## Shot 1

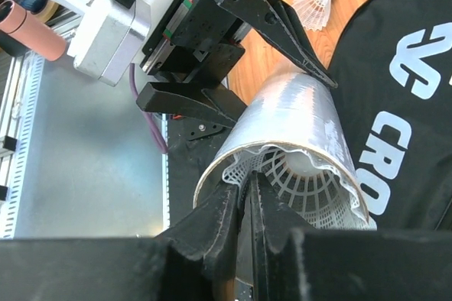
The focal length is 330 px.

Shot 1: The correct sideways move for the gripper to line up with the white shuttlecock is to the right.
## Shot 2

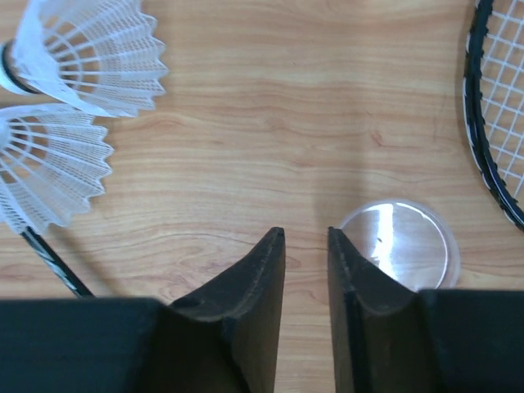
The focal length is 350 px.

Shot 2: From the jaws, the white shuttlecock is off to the left as seen in the photo.
